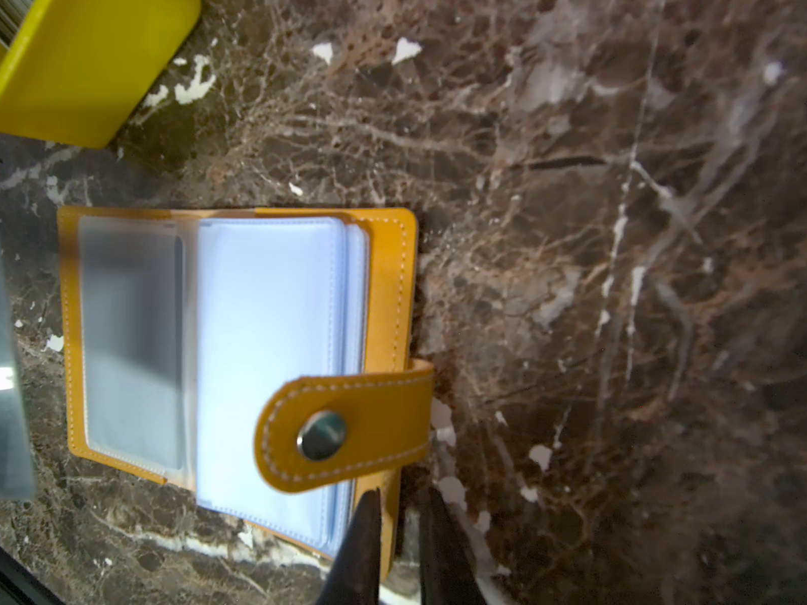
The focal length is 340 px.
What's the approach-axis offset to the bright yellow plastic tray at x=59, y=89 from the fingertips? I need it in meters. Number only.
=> 0.075
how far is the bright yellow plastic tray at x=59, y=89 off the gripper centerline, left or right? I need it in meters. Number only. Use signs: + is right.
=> -0.113
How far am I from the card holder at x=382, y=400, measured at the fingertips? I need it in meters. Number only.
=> 0.037
